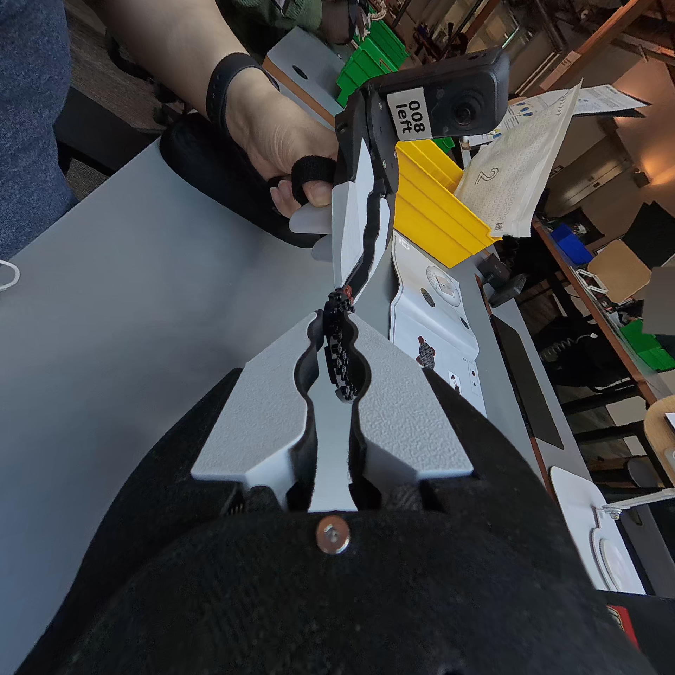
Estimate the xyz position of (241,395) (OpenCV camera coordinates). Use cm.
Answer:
(-2.9, 1.7, 8.4)

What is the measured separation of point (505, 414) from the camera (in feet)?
1.36

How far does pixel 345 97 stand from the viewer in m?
0.63

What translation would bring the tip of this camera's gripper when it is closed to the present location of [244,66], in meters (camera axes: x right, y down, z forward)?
(-0.075, -0.210, 0.080)

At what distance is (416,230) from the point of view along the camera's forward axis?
0.50 metres

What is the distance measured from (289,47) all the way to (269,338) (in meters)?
0.75

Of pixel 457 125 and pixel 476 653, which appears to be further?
pixel 457 125

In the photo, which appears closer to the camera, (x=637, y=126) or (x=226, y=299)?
(x=226, y=299)

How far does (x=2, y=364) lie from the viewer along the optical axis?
5.64 inches

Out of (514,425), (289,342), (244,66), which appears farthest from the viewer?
(514,425)

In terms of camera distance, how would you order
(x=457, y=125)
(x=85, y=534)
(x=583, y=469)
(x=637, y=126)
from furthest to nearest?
(x=637, y=126) > (x=583, y=469) > (x=457, y=125) > (x=85, y=534)

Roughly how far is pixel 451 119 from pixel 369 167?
75 mm

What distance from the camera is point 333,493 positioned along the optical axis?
0.21 metres

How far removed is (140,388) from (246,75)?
255 millimetres

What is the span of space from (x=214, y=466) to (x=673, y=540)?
1393mm

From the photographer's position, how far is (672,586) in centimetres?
80.8

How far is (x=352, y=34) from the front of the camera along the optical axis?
0.81 metres

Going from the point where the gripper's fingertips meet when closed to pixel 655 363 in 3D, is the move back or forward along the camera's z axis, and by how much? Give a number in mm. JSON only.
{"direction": "forward", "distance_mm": 1447}

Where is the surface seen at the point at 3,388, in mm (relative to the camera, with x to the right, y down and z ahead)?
(-164, 25, 140)

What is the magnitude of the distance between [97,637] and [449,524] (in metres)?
0.06

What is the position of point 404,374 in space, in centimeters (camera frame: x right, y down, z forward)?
(2.2, 1.2, 9.2)

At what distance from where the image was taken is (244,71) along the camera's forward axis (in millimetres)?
232

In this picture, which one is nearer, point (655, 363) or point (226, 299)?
point (226, 299)

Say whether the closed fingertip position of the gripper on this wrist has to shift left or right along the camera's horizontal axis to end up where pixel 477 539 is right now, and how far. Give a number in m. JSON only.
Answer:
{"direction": "right", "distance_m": 0.026}

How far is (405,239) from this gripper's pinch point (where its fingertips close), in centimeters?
42.0

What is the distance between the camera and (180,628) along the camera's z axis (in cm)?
4.0

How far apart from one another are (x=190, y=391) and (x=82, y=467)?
62 mm
